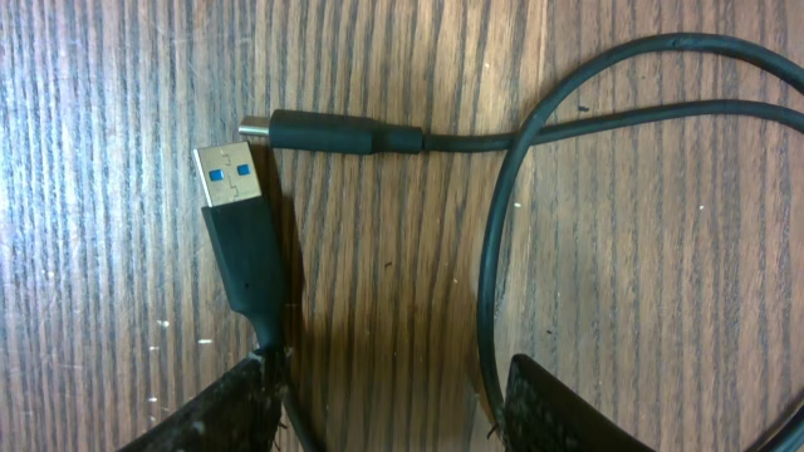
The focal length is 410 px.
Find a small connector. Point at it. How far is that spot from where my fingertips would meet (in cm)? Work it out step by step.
Where the fingertips would meet: at (397, 373), depth ≈ 9.5 cm
Small connector: at (224, 162), depth ≈ 9.3 cm
Forward = object depth - fingertip depth = 9.3 - 9.5 = -0.2 cm
Right of the fingertips ≈ -4.0 cm
Down from the fingertips ≈ -4.9 cm
Distance = √(forward² + right² + down²) = √((-0.2)² + (-4.0)² + (-4.9)²) = 6.3 cm
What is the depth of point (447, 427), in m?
0.116
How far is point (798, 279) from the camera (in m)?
0.128
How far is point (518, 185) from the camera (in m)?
0.110
